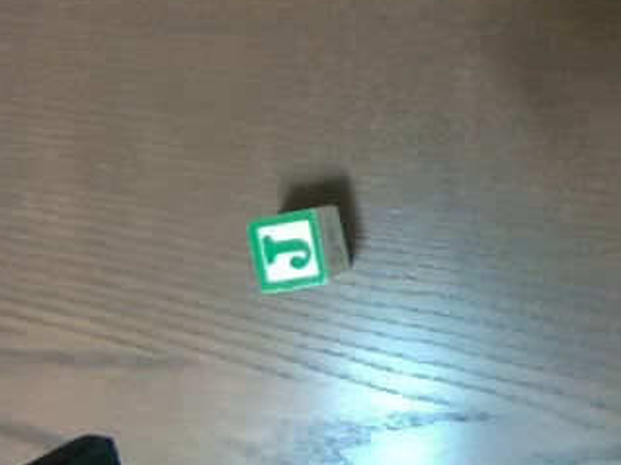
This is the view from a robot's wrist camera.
1. How far is the green block at (x=299, y=254) from me, looking through this camera?
[A] 5 inches
[B] 10 inches
[B]
2. Is the green block at (x=299, y=254)'s width under 3 inches?
[A] Yes
[B] No
[A]
